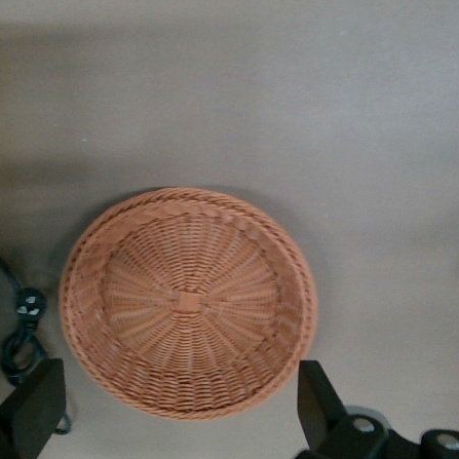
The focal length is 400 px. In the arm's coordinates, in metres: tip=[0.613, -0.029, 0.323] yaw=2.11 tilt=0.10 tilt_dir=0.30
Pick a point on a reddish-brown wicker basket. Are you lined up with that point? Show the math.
Reddish-brown wicker basket: at (187, 300)
Spot straight below the gripper: (208, 214)
Gap right in the image ≈ -0.027 m
Gap up in the image ≈ -0.111 m
Image right, in the arm's axes = (cos(yaw), sin(yaw)) = (cos(2.11), sin(2.11)) = (-0.513, 0.858)
Image up, in the arm's axes = (-sin(yaw), cos(yaw)) = (-0.858, -0.513)
Move = gap right * image right + gap up * image up = -0.027 * (-0.513, 0.858) + (-0.111) * (-0.858, -0.513) = (0.109, 0.034) m
Target = tip + move = (0.613, -0.029) + (0.109, 0.034) = (0.722, 0.005) m
Length of the move = sqrt(0.109^2 + 0.034^2) = 0.114 m
Lined up (within 0.02 m)? 0.114 >= 0.02, so no
